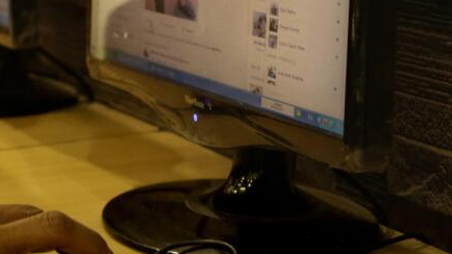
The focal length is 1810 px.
Input: Estimate how far from the lens the monitor stand at pixel (245, 218) is. Use a full sentence.
Output: In this image, the depth of the monitor stand at pixel (245, 218) is roughly 1.27 m.
